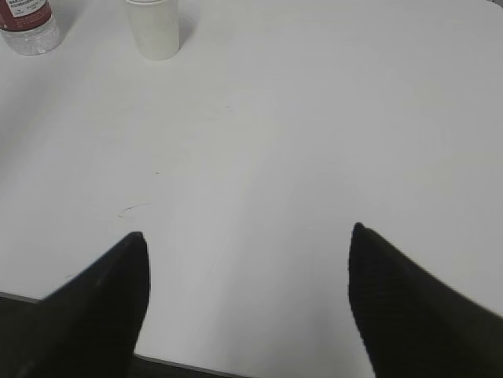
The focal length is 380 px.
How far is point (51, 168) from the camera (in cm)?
39.1
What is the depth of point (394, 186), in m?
0.40
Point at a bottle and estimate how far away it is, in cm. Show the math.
Location: (152, 17)
Endpoints: (131, 30), (178, 30)
Span in the image = 178 - 131 = 47 px
True span: about 5.5 cm
Distance = focal length * true span / span in the image = 380 * 5.5 / 47 = 44.5 cm
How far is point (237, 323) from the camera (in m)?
0.31
